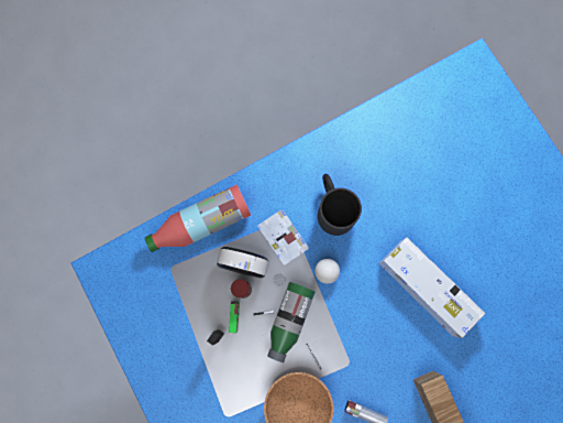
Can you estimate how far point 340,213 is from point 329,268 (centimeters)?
11.1 cm
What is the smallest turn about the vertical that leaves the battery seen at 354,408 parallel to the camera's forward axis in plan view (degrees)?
63 degrees
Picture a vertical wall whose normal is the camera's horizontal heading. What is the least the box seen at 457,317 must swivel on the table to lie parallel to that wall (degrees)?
46 degrees
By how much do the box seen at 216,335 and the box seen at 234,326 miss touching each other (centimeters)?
1.0 cm
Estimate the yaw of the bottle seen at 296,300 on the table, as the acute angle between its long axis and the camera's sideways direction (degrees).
69 degrees
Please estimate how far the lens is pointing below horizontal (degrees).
80 degrees
